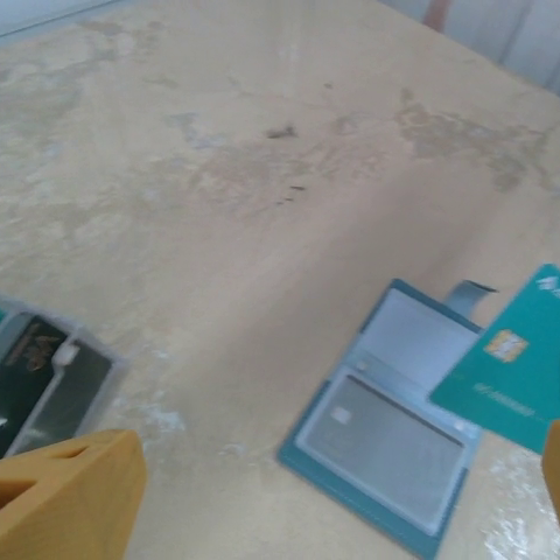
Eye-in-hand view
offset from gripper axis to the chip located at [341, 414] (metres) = right 0.002 / down 0.129
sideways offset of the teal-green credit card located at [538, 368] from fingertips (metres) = right 0.062
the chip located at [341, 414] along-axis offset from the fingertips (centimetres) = 14.7
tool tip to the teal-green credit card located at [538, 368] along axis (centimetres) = 4.5
